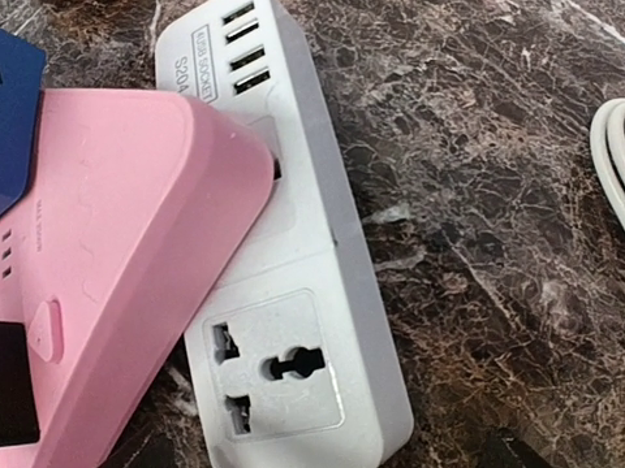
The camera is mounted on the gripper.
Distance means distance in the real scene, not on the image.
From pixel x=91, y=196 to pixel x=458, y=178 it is 120 millimeters.
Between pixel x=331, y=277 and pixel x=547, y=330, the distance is 84 millimeters.
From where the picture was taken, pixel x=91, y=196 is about 100 millimeters away.
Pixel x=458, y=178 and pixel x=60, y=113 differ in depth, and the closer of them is pixel x=60, y=113.
